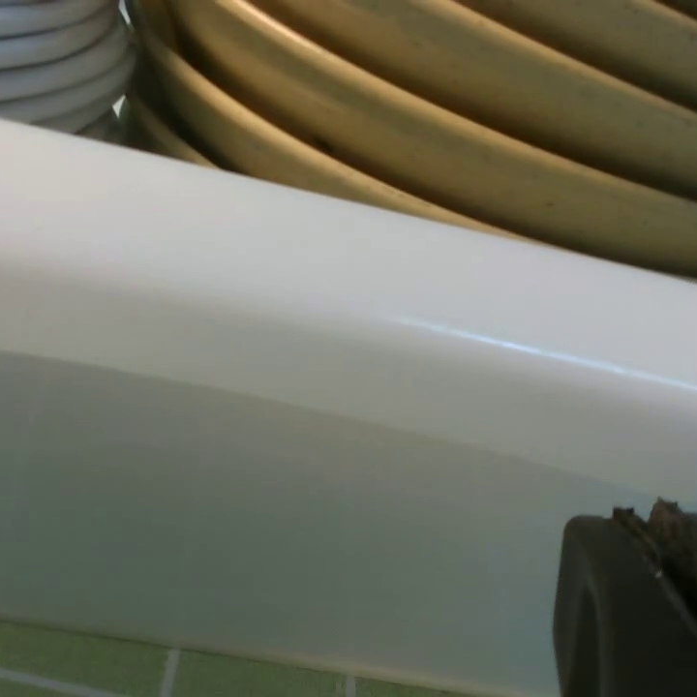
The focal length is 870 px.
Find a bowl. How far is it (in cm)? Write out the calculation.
Location: (576, 112)
Edge pixels: (567, 157), (601, 71)
Size in pixels = √((601 − 567)² + (157 − 71)²) = 92 px
Physical size ≈ 1.7 cm
Distance = focal length × physical size ÷ size in pixels = 870 × 1.7 ÷ 92 = 16.1 cm
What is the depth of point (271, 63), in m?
0.18
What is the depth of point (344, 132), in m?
0.18
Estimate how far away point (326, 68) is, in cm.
17.2
